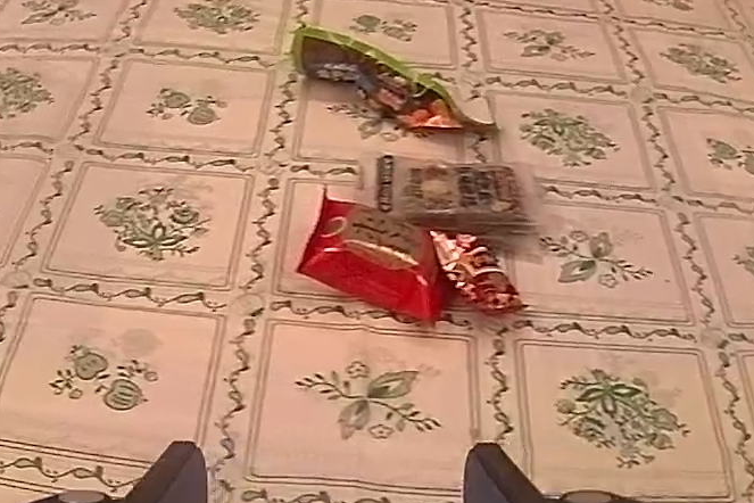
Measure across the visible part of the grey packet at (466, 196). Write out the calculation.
Real span ≈ 6.7 cm
Edge pixels: (373, 190), (524, 201)
Span in pixels = √((524 − 373)² + (201 − 190)²) = 151 px
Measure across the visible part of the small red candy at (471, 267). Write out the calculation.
Real span ≈ 3.9 cm
Edge pixels: (452, 234), (499, 313)
Span in pixels = √((499 − 452)² + (313 − 234)²) = 92 px
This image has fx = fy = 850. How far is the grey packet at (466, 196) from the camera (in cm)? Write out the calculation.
Distance = focal length × real span ÷ span in pixels = 850 × 6.7 ÷ 151 = 37.7 cm
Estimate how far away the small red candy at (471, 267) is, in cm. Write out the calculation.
Distance = focal length × real span ÷ span in pixels = 850 × 3.9 ÷ 92 = 36.0 cm
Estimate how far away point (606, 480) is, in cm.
29.5
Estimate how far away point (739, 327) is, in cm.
34.9
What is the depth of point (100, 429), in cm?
30.0
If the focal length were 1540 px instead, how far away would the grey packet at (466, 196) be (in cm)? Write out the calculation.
Distance = focal length × real span ÷ span in pixels = 1540 × 6.7 ÷ 151 = 68.3 cm
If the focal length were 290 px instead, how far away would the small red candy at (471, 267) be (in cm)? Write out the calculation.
Distance = focal length × real span ÷ span in pixels = 290 × 3.9 ÷ 92 = 12.3 cm
